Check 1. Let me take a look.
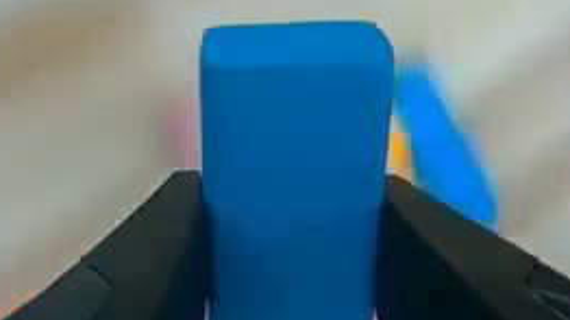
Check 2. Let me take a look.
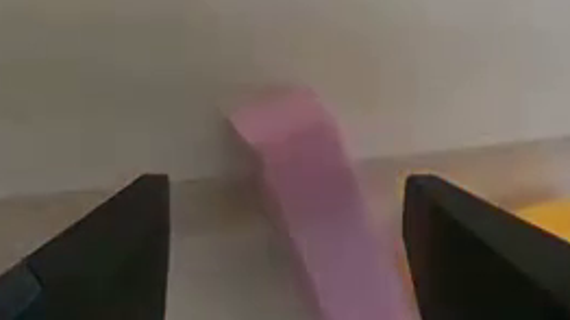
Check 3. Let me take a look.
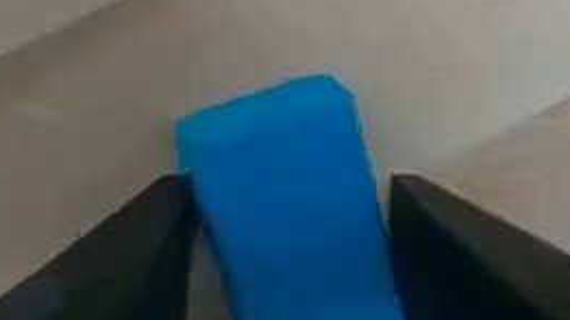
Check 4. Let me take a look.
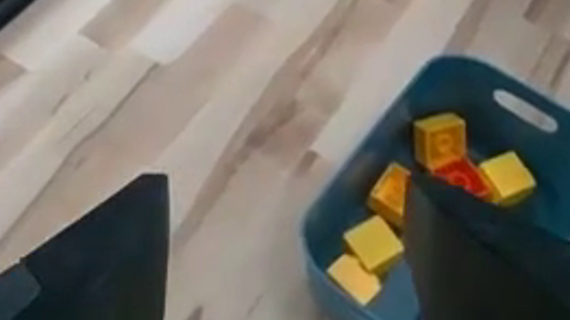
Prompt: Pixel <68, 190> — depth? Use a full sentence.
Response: Looking through the camera, pixel <68, 190> is about 511 mm away.

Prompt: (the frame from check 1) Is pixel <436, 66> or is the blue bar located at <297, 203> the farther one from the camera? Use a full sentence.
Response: Of pixel <436, 66> and the blue bar located at <297, 203>, the camera is farther from pixel <436, 66>.

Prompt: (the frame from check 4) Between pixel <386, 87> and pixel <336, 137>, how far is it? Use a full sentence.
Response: A string stretched from pixel <336, 137> to pixel <386, 87> would measure 67 mm.

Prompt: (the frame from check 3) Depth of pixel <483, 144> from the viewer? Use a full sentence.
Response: From where the picture was taken, pixel <483, 144> is about 107 mm away.

